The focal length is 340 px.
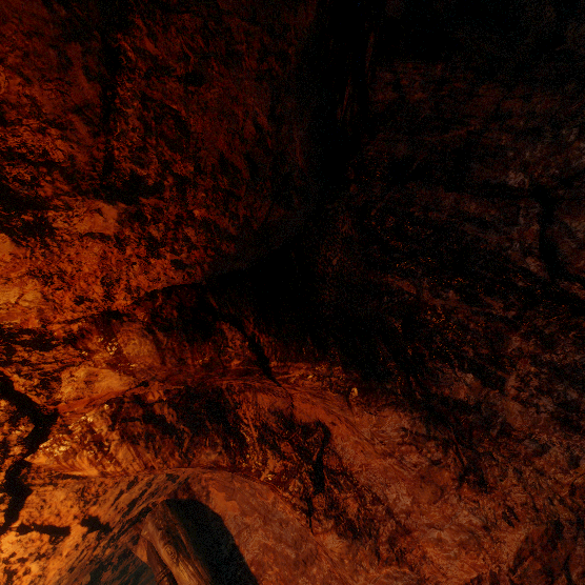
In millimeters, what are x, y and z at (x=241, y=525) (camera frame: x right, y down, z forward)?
(-536, 2434, 3588)

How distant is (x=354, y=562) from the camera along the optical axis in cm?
247

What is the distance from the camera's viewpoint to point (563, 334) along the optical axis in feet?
6.51

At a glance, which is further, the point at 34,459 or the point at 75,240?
the point at 34,459

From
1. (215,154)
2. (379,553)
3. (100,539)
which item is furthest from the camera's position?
(100,539)

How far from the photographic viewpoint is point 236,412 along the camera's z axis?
8.99ft

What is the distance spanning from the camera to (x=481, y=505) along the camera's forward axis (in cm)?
210

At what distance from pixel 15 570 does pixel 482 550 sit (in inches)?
127

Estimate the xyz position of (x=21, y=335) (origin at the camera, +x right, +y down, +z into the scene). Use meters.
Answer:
(-1.22, 0.19, 1.52)

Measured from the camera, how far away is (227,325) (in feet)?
6.68

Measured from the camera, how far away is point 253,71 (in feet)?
5.04

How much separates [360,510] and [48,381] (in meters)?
2.27

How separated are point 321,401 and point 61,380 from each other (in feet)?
5.41

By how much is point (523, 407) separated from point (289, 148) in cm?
212

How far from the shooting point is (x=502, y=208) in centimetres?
207

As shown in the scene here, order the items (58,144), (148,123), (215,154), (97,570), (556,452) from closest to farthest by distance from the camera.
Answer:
(58,144), (148,123), (215,154), (556,452), (97,570)

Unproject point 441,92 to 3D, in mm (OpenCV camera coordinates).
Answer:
(861, -1163, 1921)

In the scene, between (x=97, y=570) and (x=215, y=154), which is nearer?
(x=215, y=154)

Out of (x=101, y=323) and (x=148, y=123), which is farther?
(x=101, y=323)

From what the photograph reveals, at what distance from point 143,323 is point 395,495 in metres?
2.11

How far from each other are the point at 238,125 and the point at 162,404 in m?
1.91

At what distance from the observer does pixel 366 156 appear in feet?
7.52

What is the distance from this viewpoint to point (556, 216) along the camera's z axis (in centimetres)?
189
